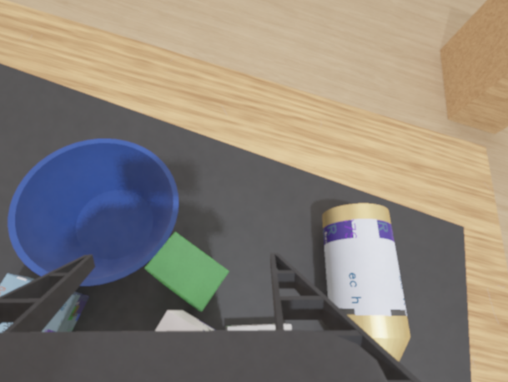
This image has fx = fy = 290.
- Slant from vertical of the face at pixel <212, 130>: 90 deg
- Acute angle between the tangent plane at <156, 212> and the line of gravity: 31 deg
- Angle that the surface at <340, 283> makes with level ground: 65 deg
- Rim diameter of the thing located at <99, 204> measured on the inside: 11 centimetres
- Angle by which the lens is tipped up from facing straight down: 25 deg
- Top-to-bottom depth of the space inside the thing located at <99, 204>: 5 centimetres
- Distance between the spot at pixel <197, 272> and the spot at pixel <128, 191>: 15 centimetres
